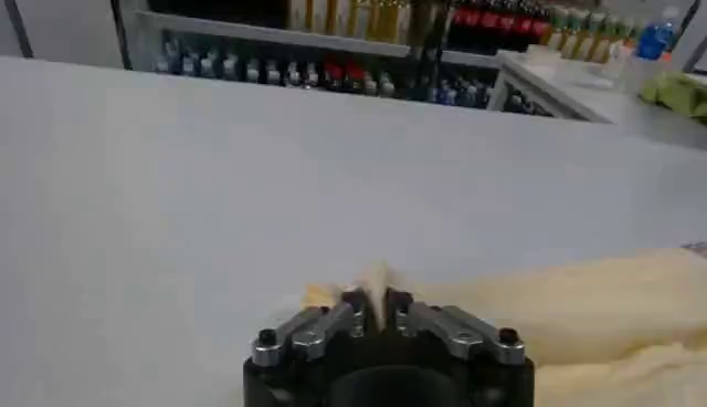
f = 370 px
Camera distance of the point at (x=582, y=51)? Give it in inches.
approximately 57.3 in
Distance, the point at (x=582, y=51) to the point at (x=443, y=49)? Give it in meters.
approximately 0.650 m
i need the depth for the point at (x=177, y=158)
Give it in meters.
approximately 0.383 m
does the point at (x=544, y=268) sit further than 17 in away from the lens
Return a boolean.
false
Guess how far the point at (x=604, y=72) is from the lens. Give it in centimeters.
approximately 112.6 cm
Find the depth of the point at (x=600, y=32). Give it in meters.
approximately 1.429 m
